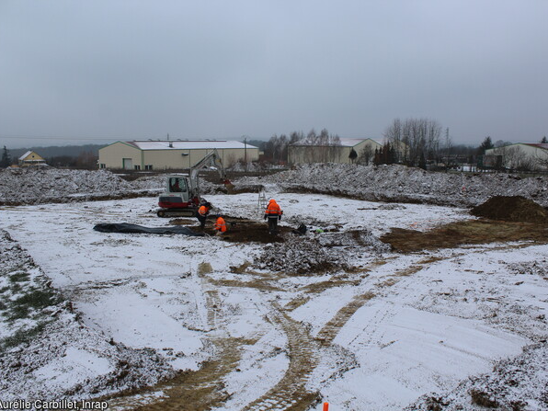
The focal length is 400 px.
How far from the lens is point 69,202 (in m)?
27.0

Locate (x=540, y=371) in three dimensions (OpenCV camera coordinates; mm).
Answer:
(3805, 2379, 5572)

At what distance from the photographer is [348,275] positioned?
35.4 feet

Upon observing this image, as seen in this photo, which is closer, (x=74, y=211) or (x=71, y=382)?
(x=71, y=382)

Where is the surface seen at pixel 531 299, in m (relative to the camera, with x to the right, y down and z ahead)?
(5.62, 2.04, 8.50)

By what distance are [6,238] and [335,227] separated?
12.1 metres

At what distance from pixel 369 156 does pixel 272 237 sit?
51.0m

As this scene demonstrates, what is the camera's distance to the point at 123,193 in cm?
2991

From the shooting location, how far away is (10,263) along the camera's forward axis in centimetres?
1000

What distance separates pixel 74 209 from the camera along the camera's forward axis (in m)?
23.8

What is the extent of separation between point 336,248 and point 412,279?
3.56 meters

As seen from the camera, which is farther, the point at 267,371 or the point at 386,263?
the point at 386,263

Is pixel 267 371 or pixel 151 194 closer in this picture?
pixel 267 371

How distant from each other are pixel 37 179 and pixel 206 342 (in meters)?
31.2

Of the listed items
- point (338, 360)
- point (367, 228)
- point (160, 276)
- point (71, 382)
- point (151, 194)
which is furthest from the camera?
point (151, 194)

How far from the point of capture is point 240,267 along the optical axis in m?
11.4

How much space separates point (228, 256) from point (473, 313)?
23.0ft

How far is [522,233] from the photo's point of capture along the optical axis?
16.5 meters

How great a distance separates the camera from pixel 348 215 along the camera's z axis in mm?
21037

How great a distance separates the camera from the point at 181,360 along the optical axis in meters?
6.17

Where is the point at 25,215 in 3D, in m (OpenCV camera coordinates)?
(-12.86, 0.53, 20.81)

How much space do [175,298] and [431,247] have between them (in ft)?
30.4

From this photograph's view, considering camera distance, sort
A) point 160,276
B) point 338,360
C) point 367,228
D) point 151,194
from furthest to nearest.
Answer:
1. point 151,194
2. point 367,228
3. point 160,276
4. point 338,360
